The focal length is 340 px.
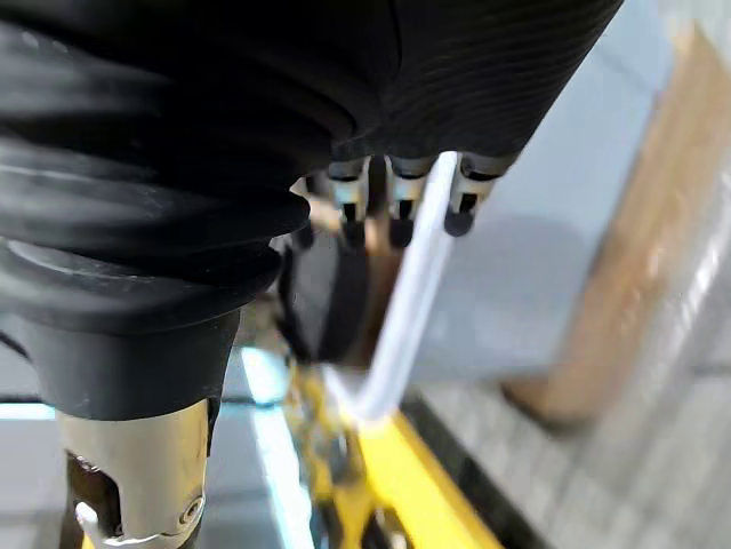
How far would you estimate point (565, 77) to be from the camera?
0.076 m

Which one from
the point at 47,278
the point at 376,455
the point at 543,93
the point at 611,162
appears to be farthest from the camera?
the point at 376,455

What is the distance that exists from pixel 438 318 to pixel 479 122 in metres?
0.286

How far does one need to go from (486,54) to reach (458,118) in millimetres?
18

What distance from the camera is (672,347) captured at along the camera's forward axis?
503 mm

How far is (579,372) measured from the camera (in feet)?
1.768

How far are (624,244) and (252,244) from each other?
22.61 inches

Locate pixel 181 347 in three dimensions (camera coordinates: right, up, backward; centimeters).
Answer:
(-3.2, -1.0, -6.2)

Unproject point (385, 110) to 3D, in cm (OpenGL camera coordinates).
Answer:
(0.6, 3.8, -7.3)

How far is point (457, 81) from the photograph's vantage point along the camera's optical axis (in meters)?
0.070

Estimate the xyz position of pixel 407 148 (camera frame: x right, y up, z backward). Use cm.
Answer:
(1.3, 3.7, -9.0)

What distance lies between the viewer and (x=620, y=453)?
1.775 feet

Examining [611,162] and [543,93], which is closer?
[543,93]

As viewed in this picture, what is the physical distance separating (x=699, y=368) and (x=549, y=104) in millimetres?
592

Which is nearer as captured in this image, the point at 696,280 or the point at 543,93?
the point at 543,93

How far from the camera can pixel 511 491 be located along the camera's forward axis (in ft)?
2.279

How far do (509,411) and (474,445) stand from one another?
133 mm

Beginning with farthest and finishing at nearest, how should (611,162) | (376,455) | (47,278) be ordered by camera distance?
(376,455), (611,162), (47,278)

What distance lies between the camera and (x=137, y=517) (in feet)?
0.234

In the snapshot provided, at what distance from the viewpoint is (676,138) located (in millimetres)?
453

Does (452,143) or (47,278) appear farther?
(452,143)

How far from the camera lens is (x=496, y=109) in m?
0.080

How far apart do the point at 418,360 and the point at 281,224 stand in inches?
12.62
